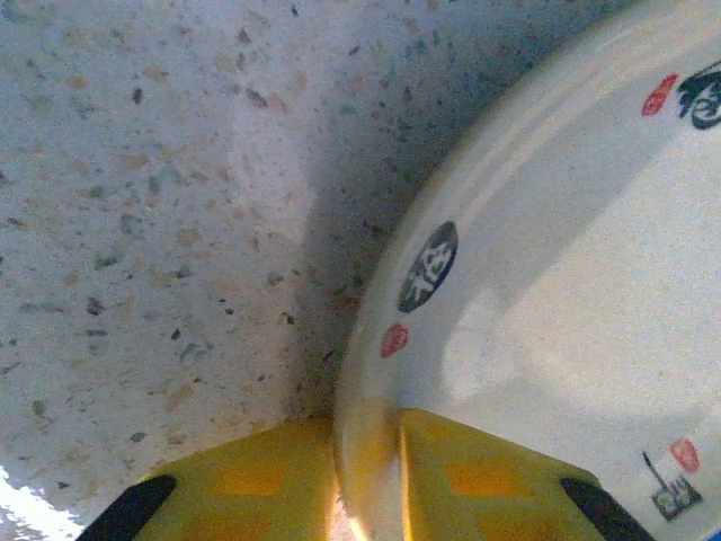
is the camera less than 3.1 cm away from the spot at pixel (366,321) no
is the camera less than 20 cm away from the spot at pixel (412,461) yes
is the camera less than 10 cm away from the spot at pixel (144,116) yes
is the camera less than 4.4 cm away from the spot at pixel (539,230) no
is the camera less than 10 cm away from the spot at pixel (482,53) yes
